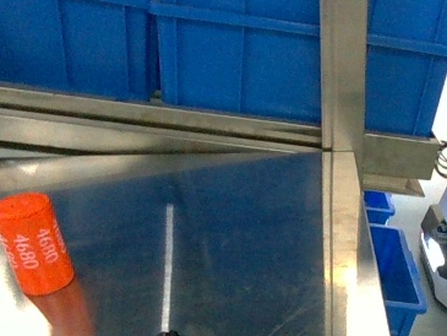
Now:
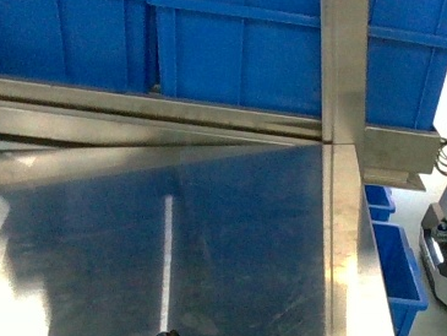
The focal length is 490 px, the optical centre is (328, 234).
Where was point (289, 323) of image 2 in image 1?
[289, 334]
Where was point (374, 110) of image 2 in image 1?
[373, 117]
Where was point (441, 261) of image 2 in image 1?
[441, 263]
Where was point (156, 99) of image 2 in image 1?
[157, 107]
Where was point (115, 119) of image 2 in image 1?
[117, 127]
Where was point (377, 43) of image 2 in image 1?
[376, 51]
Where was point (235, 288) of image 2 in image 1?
[236, 299]
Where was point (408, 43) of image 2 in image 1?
[407, 51]
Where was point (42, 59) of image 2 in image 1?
[44, 67]
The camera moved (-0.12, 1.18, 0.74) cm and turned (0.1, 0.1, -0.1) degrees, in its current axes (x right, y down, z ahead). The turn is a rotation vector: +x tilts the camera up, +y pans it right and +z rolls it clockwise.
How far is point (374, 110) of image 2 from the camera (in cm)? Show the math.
Same point in image 1: (373, 117)
Lens distortion: small
Without the rotation = (373, 117) rotated by (-0.1, -0.1, 0.1) degrees = (372, 118)
Disparity in y = 118 − 110 = 8 px, too small to triangulate
Depth ≈ 80.9 cm
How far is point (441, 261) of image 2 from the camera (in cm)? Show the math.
Same point in image 1: (441, 263)
Lens distortion: small
Without the rotation = (441, 263) rotated by (-0.1, -0.1, 0.1) degrees = (440, 264)
Disparity in y = 264 − 261 = 3 px, too small to triangulate
Depth ≈ 161.8 cm
